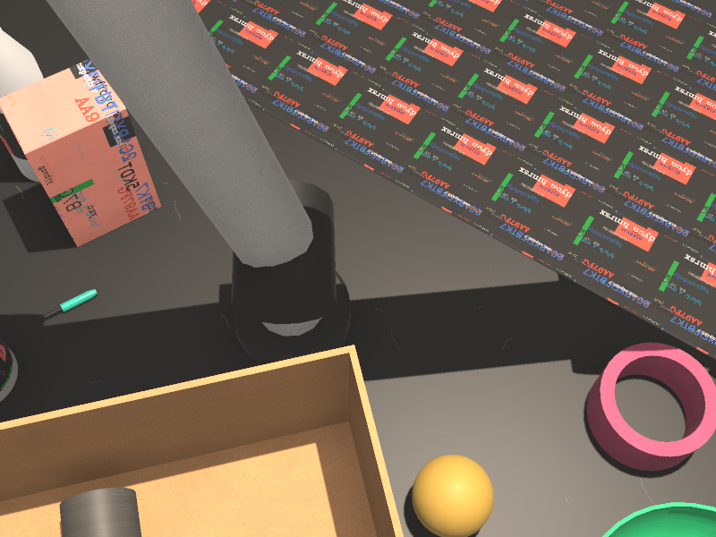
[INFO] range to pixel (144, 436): 70.3 centimeters
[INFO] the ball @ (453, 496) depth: 70.7 centimeters
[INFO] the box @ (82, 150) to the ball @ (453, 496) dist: 41.7 centimeters
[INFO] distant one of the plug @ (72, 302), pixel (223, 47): pixel (223, 47)
